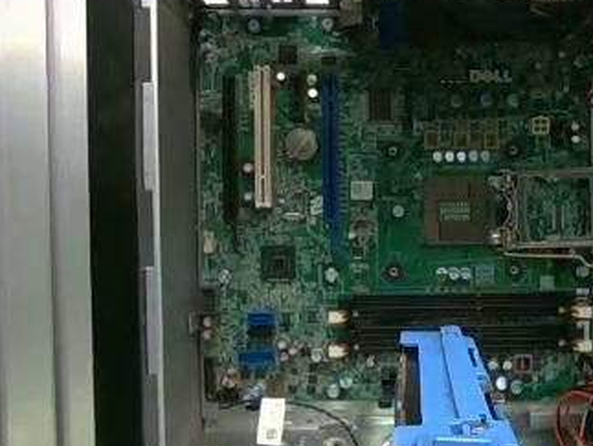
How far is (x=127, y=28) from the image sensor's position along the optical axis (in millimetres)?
305

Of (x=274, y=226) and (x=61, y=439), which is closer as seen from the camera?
(x=274, y=226)

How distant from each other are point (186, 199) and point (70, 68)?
0.125 metres

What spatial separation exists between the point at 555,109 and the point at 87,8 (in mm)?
275

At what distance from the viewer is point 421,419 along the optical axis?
174mm

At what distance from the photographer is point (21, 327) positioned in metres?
0.498

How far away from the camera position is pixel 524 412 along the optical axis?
0.448 m

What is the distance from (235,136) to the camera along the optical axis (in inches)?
17.89

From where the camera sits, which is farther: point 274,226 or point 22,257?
point 22,257

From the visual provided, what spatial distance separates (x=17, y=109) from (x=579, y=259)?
370 millimetres

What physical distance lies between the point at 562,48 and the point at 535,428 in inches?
9.46

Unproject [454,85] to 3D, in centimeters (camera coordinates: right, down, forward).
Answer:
(9.8, -8.5, 44.1)

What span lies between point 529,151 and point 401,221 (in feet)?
0.298

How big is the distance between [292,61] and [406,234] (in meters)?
0.127

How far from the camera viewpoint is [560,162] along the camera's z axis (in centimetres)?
43.3

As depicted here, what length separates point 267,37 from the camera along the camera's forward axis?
454 millimetres

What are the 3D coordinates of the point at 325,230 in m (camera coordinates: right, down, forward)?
(0.019, 0.004, 0.453)

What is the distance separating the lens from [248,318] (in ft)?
1.487

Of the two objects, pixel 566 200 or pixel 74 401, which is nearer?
pixel 566 200

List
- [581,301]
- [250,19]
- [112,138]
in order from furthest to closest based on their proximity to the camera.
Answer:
[250,19] → [581,301] → [112,138]

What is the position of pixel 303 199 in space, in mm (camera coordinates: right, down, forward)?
(6, -15, 453)

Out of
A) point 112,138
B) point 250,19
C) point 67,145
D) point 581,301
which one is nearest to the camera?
point 112,138

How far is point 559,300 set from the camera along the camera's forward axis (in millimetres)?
430
